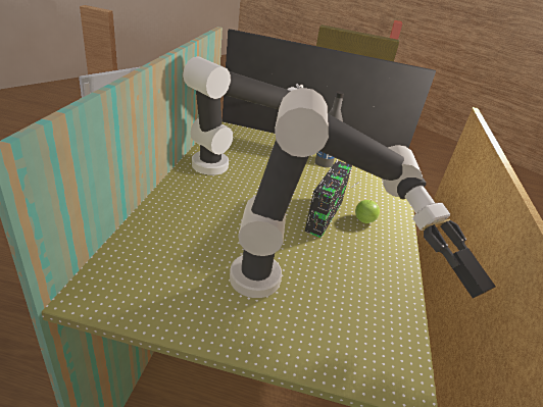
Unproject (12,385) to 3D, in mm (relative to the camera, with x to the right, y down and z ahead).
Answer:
(-988, 693, 1590)

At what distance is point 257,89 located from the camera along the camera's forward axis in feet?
4.523

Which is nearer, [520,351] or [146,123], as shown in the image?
[520,351]

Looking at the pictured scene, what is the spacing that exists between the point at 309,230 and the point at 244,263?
30.9 cm

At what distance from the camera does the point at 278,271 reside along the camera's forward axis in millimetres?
1060

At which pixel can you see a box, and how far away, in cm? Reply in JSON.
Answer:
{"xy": [472, 273], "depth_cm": 94.3}

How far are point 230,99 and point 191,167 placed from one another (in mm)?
592

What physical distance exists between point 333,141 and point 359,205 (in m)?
0.528

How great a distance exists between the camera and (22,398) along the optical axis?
1555 millimetres

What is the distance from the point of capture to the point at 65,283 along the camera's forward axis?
3.227 ft

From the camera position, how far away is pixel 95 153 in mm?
971

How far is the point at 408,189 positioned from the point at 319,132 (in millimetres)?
406

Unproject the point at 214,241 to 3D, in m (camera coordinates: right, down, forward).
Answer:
(-0.164, 0.109, 1.179)

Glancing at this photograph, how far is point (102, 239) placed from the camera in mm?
1103

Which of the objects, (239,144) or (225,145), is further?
(239,144)

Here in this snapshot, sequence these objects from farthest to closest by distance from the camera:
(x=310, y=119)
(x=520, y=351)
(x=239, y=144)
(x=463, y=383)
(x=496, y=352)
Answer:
(x=239, y=144), (x=463, y=383), (x=496, y=352), (x=520, y=351), (x=310, y=119)

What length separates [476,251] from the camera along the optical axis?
1.234 metres

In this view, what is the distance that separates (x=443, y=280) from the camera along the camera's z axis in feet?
4.801
